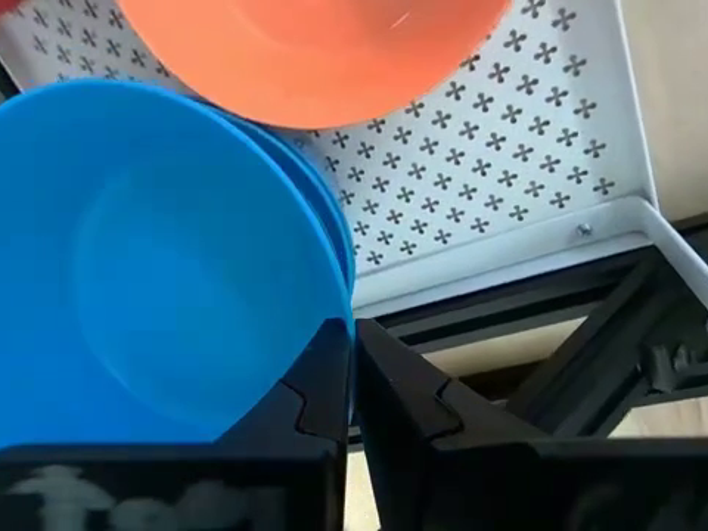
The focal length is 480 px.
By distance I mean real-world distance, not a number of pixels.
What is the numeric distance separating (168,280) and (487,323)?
0.438 ft

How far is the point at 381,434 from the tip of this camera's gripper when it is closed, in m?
0.028

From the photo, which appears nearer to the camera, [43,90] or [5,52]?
[43,90]

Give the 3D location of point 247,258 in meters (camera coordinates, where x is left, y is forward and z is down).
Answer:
(0.032, 0.143, -0.002)

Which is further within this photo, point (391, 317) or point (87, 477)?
point (391, 317)

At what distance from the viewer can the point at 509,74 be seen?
0.572 feet

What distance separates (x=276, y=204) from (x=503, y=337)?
13.9cm

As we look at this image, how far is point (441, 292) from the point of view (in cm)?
21.9

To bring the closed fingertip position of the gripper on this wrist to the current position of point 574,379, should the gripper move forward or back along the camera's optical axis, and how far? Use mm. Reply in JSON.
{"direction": "forward", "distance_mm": 46}

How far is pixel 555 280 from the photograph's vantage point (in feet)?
0.648

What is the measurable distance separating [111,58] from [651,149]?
8.40 inches

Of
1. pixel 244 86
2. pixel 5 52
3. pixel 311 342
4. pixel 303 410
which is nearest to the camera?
pixel 303 410

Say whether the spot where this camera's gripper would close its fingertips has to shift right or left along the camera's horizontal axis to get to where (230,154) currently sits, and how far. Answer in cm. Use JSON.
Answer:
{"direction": "left", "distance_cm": 3.5}

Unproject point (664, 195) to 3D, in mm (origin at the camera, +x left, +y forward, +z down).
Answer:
(-117, 190, -26)

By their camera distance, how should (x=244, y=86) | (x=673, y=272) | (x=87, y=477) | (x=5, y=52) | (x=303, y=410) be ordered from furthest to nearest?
(x=5, y=52), (x=673, y=272), (x=244, y=86), (x=303, y=410), (x=87, y=477)

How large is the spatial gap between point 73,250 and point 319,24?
0.373 feet

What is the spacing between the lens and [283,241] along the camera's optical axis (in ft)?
0.443

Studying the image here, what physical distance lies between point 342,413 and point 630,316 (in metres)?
0.138

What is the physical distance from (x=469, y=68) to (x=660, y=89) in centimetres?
6.4

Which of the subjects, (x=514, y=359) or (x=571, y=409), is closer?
(x=571, y=409)

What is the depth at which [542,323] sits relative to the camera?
207 millimetres

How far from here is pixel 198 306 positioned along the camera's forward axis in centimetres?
15.2

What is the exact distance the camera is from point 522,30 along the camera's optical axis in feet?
0.548

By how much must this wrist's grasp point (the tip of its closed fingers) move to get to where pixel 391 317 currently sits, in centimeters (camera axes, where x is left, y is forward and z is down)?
(-1.5, 11.5, 0.6)

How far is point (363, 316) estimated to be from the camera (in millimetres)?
231

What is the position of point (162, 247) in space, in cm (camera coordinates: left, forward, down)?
(6.1, 14.8, -0.6)

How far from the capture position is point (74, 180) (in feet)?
0.431
